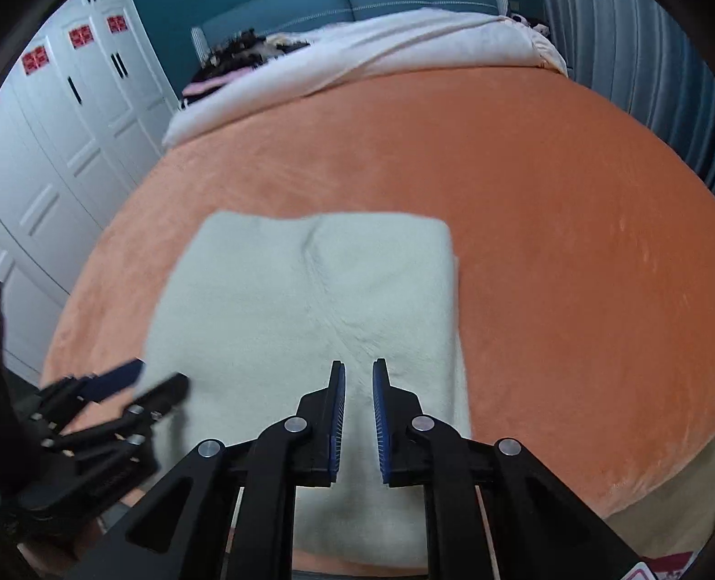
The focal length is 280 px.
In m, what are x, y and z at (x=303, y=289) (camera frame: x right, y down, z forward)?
(-0.037, 0.000, 0.190)

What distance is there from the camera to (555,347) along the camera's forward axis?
18.9 cm

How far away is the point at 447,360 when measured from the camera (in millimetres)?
143

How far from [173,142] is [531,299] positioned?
4.016 ft

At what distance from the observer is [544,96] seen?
512 mm

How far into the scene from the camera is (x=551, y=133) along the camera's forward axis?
0.379 metres

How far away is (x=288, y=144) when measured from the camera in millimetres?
506

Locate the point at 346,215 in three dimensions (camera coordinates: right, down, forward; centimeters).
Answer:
(-0.9, -6.5, 24.2)

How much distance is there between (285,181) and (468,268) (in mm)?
306

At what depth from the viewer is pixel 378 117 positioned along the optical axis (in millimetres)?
500

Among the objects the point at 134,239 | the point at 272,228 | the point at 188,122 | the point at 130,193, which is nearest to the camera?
the point at 272,228

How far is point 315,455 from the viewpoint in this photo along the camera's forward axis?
69 millimetres

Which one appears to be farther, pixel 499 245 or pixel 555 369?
pixel 499 245

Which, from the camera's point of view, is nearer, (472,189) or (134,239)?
(472,189)

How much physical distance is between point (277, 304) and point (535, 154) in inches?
16.86

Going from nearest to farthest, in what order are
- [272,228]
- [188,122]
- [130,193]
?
[272,228] → [188,122] → [130,193]

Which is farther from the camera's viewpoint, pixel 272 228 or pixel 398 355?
pixel 272 228

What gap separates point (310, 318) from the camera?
0.175 metres

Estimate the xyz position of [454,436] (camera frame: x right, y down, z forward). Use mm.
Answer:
(28, 42, 70)

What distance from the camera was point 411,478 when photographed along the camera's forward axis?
6.3 cm

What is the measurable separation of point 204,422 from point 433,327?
0.490ft

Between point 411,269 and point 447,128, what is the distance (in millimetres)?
378

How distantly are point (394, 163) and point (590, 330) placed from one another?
323 mm
